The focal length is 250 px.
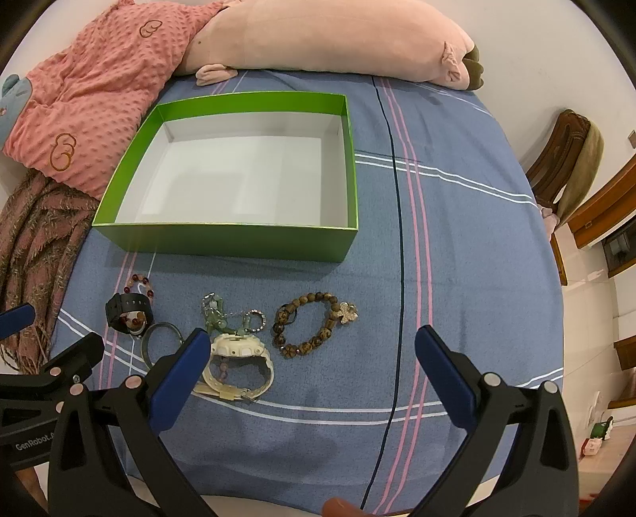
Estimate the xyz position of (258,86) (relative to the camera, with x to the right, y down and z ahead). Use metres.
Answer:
(-0.107, -0.336, 0.380)

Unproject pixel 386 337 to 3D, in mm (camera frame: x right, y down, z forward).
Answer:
(75, 79, 235)

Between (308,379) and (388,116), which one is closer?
(308,379)

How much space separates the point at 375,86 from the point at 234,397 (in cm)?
56.6

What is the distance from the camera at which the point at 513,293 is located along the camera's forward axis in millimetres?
259

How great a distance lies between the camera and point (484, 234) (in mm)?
289

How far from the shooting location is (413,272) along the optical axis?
0.262 meters

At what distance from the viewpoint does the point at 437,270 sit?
0.869ft

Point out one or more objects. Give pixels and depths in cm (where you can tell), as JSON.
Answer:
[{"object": "black watch", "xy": [127, 310], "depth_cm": 17.0}, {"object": "long pink plush", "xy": [326, 44]}, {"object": "cream watch", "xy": [239, 358]}, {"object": "empty green box", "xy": [223, 239], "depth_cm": 21.3}, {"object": "brown bead bracelet", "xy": [310, 322]}, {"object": "wooden chair", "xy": [569, 151]}]

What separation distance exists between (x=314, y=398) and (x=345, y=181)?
226mm

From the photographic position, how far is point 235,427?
191 millimetres

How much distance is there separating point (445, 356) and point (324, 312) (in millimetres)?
166

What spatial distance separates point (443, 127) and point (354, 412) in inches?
19.00

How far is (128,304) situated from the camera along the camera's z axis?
173 mm

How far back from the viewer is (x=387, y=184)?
305mm

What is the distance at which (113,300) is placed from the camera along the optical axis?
16.9cm

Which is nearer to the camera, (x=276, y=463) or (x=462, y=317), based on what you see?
(x=276, y=463)

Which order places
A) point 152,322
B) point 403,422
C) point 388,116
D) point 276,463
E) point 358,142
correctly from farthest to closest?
point 388,116 → point 358,142 → point 152,322 → point 403,422 → point 276,463
